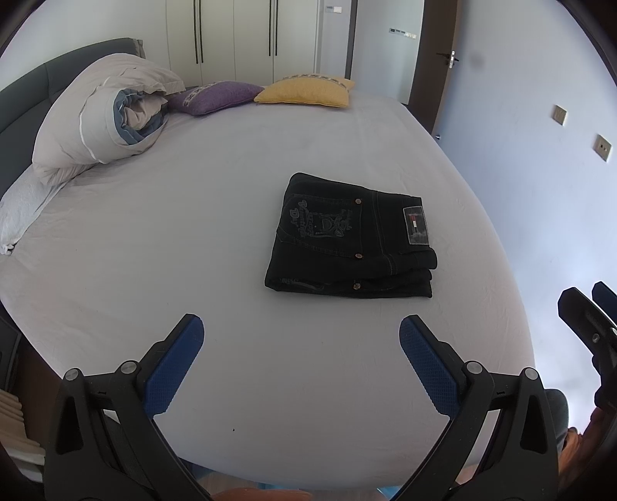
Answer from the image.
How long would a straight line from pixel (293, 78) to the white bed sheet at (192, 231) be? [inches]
40.4

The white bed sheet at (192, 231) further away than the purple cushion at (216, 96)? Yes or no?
no

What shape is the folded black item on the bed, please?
Roughly rectangular.

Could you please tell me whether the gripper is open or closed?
It is open.

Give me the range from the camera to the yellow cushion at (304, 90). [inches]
37.3

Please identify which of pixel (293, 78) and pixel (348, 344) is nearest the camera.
pixel (348, 344)

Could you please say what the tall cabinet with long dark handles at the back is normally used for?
Storing clothes and belongings.

